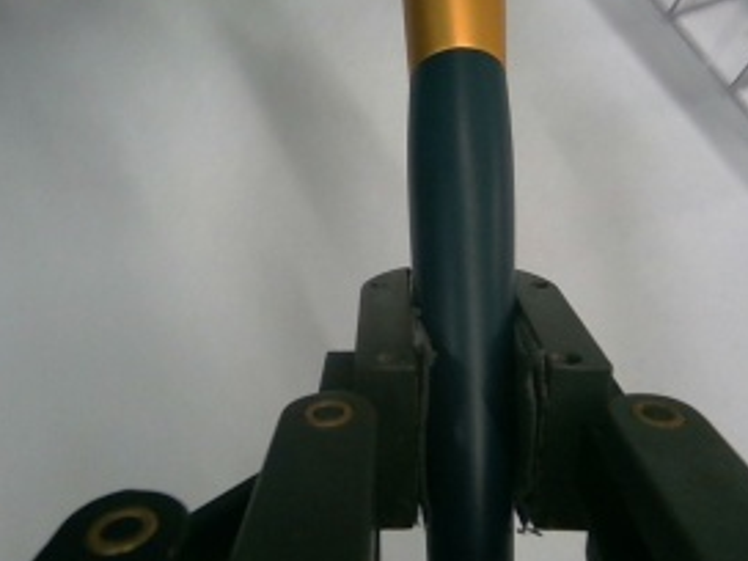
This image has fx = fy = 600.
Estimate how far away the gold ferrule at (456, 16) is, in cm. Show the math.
Actual size: about 1.6 cm
Endpoints: (405, 16), (504, 16)
Apparent size = 504 - 405 = 99 px
Depth = focal length * actual size / apparent size = 600 * 1.6 / 99 = 9.7 cm
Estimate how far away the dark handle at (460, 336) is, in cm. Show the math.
Actual size: about 1.2 cm
Endpoints: (430, 336), (510, 336)
Apparent size = 510 - 430 = 80 px
Depth = focal length * actual size / apparent size = 600 * 1.2 / 80 = 9.0 cm
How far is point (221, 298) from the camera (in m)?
0.196
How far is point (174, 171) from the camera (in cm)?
21.4
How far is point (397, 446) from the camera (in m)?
0.078
